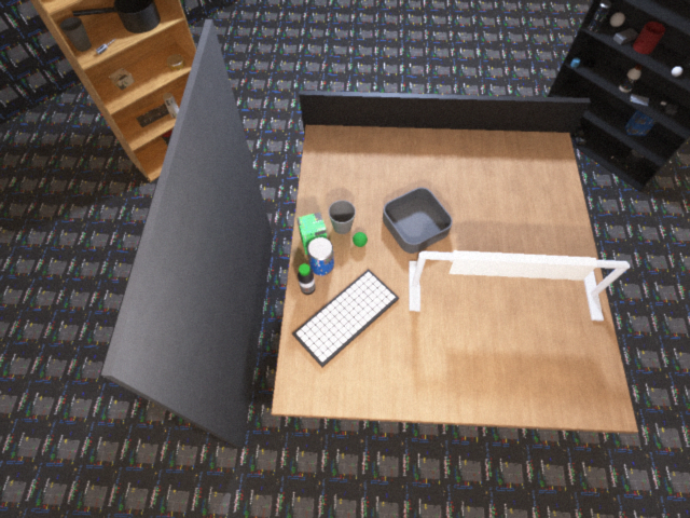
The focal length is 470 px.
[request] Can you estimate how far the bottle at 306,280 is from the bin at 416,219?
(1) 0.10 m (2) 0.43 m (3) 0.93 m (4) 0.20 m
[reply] 2
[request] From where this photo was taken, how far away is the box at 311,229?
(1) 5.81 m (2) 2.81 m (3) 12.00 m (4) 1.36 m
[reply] 4
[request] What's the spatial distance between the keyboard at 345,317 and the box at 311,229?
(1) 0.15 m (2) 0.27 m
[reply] 2
